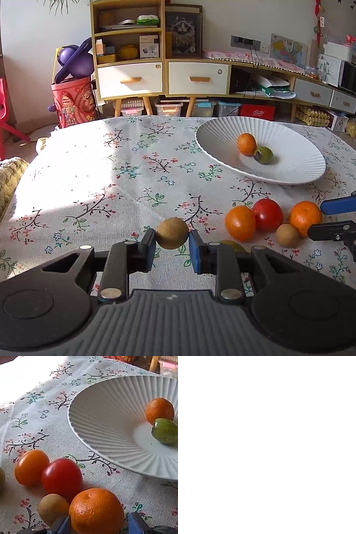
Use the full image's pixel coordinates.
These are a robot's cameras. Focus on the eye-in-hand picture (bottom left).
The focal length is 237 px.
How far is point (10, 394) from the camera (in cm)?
36.2
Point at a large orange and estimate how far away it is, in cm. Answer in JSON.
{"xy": [96, 514], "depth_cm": 14.1}
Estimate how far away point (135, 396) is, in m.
0.313
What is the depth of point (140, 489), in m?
0.220
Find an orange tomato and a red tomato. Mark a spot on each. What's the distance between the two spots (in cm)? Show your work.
Orange tomato: pixel (31, 467), depth ≈ 21.3 cm
Red tomato: pixel (62, 480), depth ≈ 20.1 cm
Difference across the image ≈ 3.3 cm
Depth difference = 21.3 − 20.1 = 1.2 cm
Total distance = √(difference across the image² + depth difference²) = √(3.3² + 1.2²) = 3.5 cm
